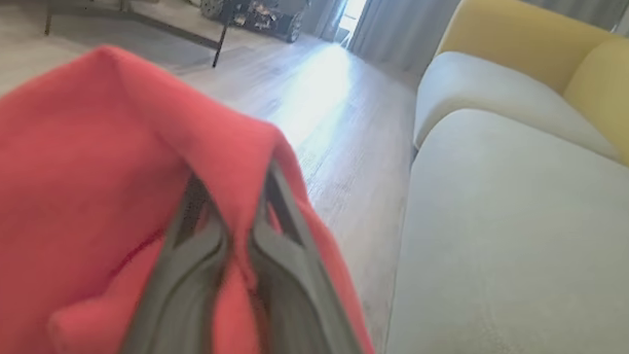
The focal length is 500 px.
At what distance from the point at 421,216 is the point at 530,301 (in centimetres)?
40.1

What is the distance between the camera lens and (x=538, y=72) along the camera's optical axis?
263.8 centimetres

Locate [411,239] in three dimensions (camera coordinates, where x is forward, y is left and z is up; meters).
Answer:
(1.009, -0.179, -0.115)

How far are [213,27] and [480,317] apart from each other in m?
2.57

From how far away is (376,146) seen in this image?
6.647ft

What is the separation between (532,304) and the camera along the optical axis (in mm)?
635

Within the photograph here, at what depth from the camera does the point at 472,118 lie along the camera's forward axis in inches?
55.40

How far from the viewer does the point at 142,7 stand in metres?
2.70

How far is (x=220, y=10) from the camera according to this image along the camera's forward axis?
3.02 metres

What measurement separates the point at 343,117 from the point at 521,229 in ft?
4.76

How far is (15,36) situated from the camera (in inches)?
65.91

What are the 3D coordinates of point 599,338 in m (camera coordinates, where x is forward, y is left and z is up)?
(0.608, -0.305, -0.172)

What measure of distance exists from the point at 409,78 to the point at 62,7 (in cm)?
220.7

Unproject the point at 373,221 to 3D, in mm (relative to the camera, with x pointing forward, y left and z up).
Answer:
(1464, -159, -121)

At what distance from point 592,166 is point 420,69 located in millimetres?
2452

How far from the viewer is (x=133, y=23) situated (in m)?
2.35

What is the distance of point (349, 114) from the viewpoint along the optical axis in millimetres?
2269

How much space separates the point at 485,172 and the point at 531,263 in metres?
0.33
